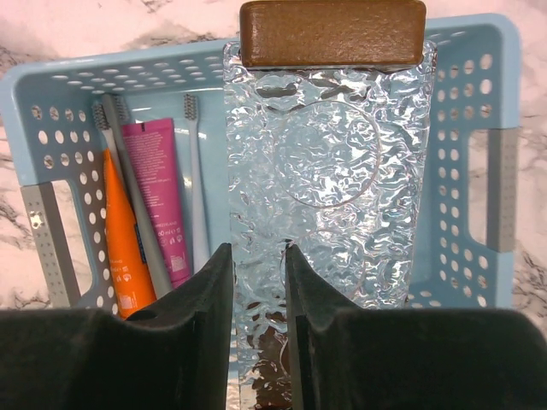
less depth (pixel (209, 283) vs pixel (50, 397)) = Pixel (50, 397).
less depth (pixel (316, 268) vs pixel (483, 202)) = Pixel (316, 268).
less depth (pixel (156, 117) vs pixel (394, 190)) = Pixel (394, 190).
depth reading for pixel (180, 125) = 26.7 cm.
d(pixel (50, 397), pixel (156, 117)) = 25.8 cm.
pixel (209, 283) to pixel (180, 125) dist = 19.9 cm.
